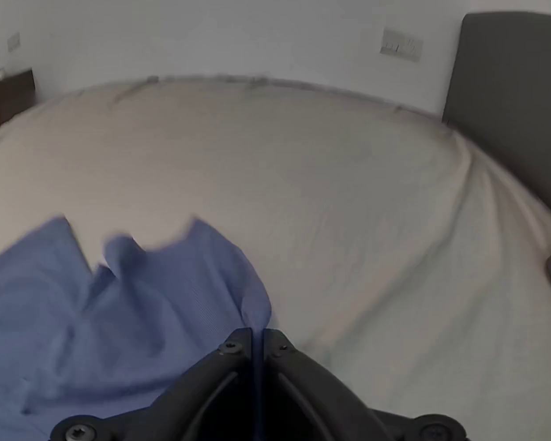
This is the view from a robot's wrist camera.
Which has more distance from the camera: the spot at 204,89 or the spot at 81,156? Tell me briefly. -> Looks like the spot at 204,89.
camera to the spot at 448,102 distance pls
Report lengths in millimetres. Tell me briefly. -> Somewhere near 810 millimeters.
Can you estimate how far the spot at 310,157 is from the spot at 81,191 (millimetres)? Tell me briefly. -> The distance is about 332 millimeters.
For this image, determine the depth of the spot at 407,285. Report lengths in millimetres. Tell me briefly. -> Approximately 198 millimeters.
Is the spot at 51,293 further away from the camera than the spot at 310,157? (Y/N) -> N.
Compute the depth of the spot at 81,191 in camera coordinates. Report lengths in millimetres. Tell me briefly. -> The depth is 267 millimeters.
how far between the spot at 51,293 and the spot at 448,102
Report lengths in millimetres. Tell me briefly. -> I get 1260 millimeters.
